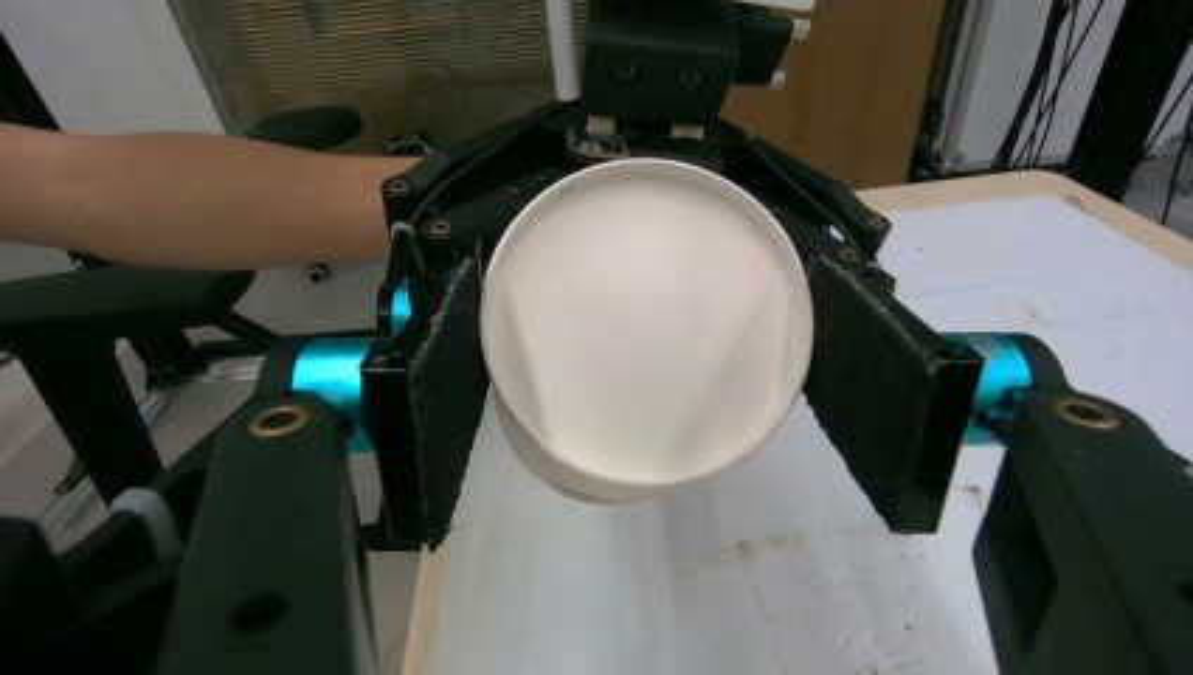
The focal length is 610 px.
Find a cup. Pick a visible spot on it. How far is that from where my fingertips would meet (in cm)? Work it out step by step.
Where the fingertips would meet: at (644, 372), depth ≈ 11.2 cm
Cup: at (648, 324), depth ≈ 10.0 cm
Forward = object depth − fingertip depth = 10.0 − 11.2 = -1.2 cm
Right of the fingertips ≈ 0.0 cm
Down from the fingertips ≈ -0.8 cm
Distance = √(forward² + right² + down²) = √((-1.2)² + 0.0² + (-0.8)²) = 1.4 cm
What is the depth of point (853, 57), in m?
1.702
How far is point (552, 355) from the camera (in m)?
0.099
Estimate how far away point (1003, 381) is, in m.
0.076
